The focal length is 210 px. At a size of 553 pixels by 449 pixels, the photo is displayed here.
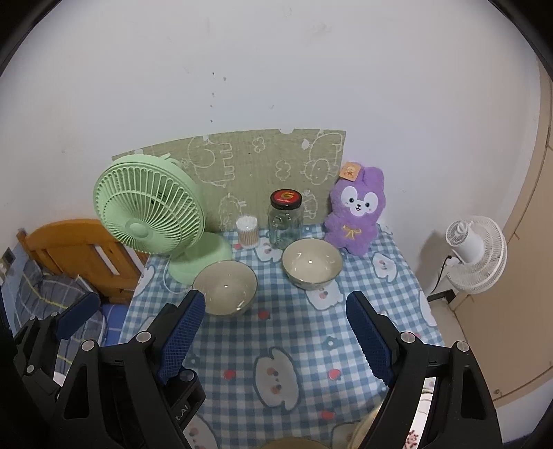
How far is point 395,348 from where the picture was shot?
2.60 inches

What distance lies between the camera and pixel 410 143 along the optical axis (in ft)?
1.46

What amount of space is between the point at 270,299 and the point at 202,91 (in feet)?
1.52

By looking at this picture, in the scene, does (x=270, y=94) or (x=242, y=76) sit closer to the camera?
(x=242, y=76)

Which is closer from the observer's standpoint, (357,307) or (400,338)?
(400,338)

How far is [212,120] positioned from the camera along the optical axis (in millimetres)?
395

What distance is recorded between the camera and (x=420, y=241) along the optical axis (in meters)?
0.69

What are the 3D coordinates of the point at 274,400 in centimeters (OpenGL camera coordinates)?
(0.0, -27.0, -27.7)

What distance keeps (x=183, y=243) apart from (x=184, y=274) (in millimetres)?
150

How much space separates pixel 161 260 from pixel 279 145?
1.383 ft

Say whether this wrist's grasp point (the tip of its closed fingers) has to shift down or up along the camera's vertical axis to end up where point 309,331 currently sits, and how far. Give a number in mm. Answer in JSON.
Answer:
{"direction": "down", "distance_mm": 143}

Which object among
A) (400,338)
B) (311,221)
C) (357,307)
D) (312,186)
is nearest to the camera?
(400,338)

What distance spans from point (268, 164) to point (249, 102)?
0.512 ft

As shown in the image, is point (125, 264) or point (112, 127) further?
point (125, 264)

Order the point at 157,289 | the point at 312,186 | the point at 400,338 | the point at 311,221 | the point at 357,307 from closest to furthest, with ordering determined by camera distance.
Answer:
1. the point at 400,338
2. the point at 357,307
3. the point at 157,289
4. the point at 312,186
5. the point at 311,221

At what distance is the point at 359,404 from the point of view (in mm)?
255

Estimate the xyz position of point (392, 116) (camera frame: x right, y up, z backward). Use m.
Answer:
(0.284, 0.293, -0.397)

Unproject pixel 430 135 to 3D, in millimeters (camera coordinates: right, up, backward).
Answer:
(429, 280, -422)

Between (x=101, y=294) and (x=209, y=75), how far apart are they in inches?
39.57

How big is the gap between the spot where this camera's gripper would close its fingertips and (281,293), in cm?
32.5

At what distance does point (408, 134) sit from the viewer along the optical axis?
42.7cm

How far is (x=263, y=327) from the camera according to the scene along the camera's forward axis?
0.39 meters

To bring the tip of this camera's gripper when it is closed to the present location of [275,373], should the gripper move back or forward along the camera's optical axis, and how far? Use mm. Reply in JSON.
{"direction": "forward", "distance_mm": 186}

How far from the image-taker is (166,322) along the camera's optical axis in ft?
0.27

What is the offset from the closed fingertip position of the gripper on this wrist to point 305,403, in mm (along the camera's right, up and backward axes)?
(48, -238, -141)

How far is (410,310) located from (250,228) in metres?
0.42

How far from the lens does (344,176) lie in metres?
0.47
